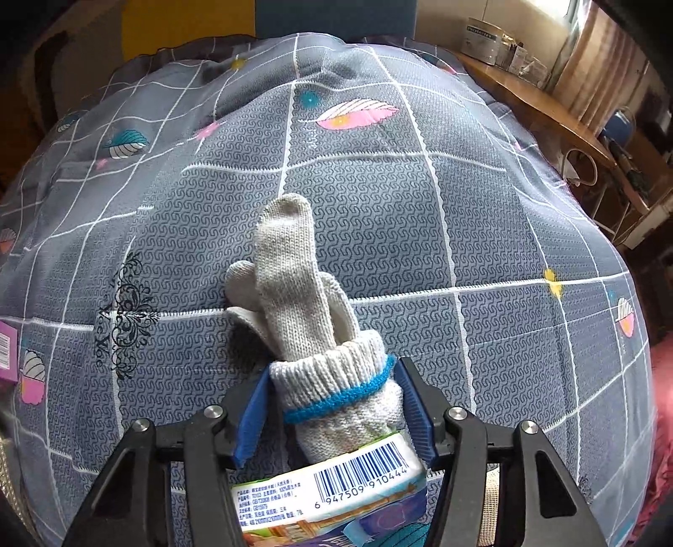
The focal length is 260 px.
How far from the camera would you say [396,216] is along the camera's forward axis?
6.15 inches

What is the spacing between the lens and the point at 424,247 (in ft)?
0.50

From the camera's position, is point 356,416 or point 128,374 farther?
point 128,374

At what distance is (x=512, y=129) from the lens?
0.34 m

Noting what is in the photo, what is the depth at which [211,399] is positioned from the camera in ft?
0.39

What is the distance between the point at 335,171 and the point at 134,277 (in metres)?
0.15

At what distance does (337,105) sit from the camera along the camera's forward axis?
18.2 cm

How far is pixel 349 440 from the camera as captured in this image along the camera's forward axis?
92 mm

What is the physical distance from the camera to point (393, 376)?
11.0cm

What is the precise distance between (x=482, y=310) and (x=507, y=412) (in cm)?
6.7

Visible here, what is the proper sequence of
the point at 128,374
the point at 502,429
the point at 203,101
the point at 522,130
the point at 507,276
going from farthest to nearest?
1. the point at 522,130
2. the point at 203,101
3. the point at 507,276
4. the point at 128,374
5. the point at 502,429

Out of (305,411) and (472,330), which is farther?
(472,330)

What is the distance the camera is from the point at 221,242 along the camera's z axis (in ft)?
0.48

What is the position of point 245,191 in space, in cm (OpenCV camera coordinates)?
(-6.0, -7.0, 15.8)

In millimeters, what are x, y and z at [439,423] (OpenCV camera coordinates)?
(35, 42, 73)

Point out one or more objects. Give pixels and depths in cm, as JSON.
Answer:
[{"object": "barcode", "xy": [336, 483], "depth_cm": 6.9}]

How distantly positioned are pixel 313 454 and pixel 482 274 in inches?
5.64

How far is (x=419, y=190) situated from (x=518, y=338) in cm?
12.0
